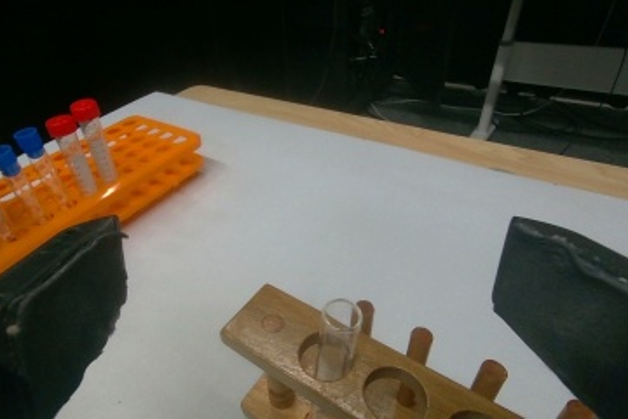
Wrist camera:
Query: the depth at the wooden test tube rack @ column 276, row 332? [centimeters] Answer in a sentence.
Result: The camera is 16.7 cm from the wooden test tube rack @ column 276, row 332.
